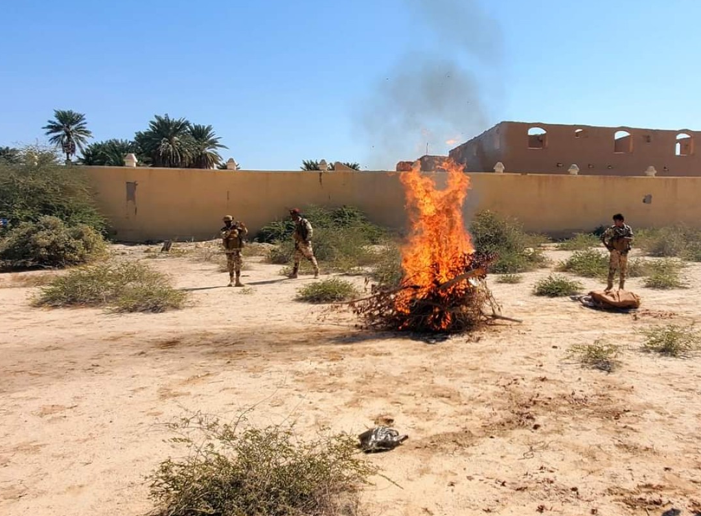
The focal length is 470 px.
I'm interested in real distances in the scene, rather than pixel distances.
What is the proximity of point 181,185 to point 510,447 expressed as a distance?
17819 mm

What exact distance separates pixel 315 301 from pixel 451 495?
5.94m

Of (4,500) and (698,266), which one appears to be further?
(698,266)

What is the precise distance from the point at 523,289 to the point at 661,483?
7004 mm

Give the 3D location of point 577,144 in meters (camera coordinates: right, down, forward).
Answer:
(12.39, -6.17, 25.71)

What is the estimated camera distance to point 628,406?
3991 millimetres

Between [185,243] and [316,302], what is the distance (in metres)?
11.3

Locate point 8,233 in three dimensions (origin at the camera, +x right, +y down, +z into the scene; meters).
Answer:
(-10.32, -0.75, 14.20)

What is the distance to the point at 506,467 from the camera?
3111 millimetres

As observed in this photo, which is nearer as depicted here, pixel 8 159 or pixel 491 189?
pixel 8 159

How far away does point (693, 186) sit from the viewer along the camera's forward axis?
22.5 meters

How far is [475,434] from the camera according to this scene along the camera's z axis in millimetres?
3549

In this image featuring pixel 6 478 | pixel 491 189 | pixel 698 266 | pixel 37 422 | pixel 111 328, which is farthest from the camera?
pixel 491 189

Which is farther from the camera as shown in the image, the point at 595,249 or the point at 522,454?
the point at 595,249

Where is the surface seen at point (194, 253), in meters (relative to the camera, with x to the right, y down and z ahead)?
(-5.15, -0.16, 15.60)

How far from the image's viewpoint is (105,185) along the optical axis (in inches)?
720

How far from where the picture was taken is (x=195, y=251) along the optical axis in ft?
52.2

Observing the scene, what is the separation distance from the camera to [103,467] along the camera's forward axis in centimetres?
309

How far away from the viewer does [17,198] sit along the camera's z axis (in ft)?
52.0

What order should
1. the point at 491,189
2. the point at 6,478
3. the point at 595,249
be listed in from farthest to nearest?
1. the point at 491,189
2. the point at 595,249
3. the point at 6,478

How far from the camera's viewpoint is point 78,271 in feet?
31.2

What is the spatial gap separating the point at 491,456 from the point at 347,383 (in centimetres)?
167

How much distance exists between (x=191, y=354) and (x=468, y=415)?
3.22 meters
